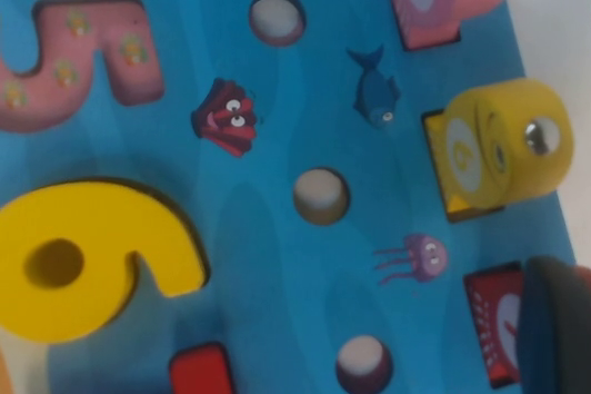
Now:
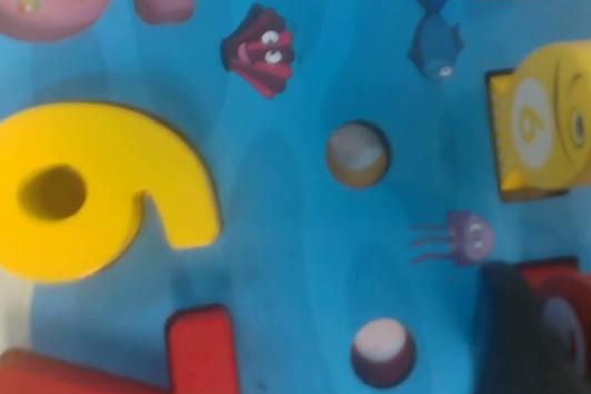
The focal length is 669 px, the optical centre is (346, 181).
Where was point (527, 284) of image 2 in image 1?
on the gripper
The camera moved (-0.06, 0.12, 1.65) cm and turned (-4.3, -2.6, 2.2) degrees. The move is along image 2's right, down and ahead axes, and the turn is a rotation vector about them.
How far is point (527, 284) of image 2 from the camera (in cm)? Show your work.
Match in image 1: it moves with the camera, so can't triangulate
Depth ≈ 10.3 cm
